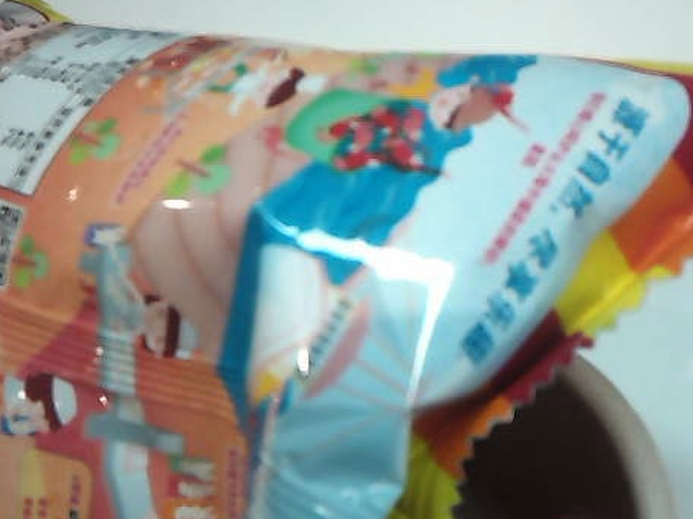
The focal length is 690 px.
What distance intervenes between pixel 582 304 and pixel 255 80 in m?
0.05

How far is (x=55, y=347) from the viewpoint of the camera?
0.10 metres

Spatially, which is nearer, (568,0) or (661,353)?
(661,353)

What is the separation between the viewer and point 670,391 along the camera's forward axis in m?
0.14

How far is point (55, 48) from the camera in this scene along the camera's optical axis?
122 mm

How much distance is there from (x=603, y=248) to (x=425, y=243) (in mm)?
21

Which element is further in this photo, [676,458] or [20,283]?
[676,458]

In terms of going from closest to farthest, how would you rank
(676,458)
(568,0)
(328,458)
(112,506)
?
(328,458)
(112,506)
(676,458)
(568,0)

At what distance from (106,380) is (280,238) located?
0.04m

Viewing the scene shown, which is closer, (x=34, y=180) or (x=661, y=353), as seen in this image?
(x=34, y=180)

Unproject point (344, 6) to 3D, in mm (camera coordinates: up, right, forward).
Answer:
(99, -1, 281)

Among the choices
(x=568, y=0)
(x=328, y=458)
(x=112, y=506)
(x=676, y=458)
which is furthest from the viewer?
(x=568, y=0)

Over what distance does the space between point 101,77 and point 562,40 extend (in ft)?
0.49

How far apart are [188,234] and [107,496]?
0.132 ft

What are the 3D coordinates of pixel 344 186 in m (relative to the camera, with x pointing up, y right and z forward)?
(0.008, 0.000, 0.077)

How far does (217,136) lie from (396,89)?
0.076ft

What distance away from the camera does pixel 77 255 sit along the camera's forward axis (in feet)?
0.31

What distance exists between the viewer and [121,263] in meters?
0.09

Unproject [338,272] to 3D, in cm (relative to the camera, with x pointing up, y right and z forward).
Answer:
(-0.1, -0.1, 7.3)

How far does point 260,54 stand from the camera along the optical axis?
10.0 centimetres

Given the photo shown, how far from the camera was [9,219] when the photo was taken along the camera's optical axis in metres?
0.10

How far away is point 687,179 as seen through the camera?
0.252 feet

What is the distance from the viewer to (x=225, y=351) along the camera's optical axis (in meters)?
0.08
